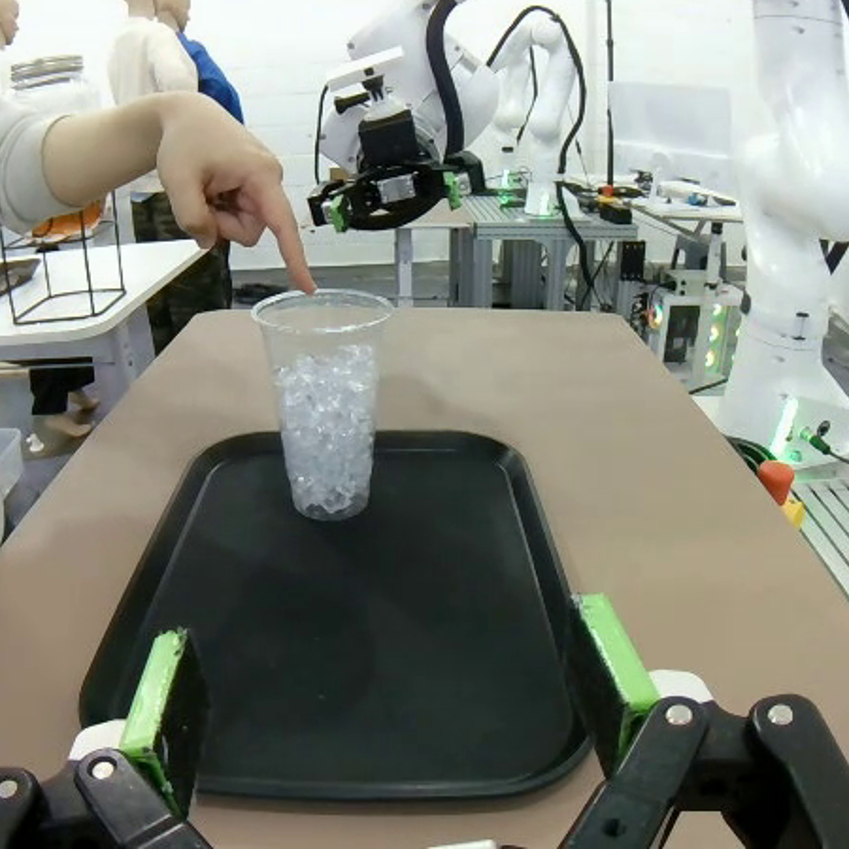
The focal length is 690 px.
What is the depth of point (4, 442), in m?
1.423
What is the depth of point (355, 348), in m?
0.423
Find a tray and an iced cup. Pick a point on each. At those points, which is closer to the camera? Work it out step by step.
Tray: at (382, 649), depth ≈ 36.6 cm
Iced cup: at (323, 334), depth ≈ 40.8 cm
Compare the depths: 36.6 < 40.8
Closer to the camera: tray
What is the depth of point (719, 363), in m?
2.641
